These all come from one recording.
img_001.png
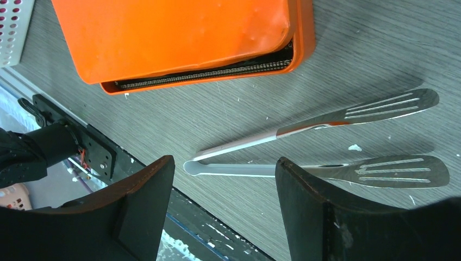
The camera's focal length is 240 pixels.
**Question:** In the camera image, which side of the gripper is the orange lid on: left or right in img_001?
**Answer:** left

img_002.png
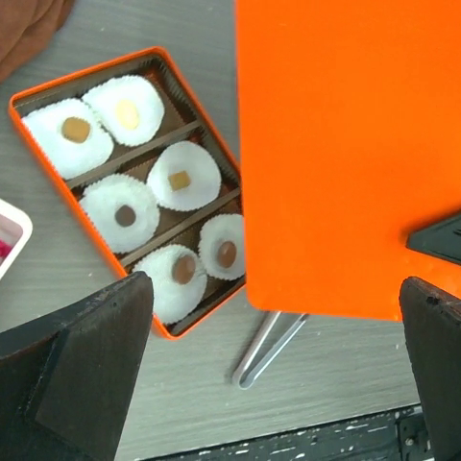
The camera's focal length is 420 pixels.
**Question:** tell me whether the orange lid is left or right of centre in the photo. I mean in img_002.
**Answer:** right

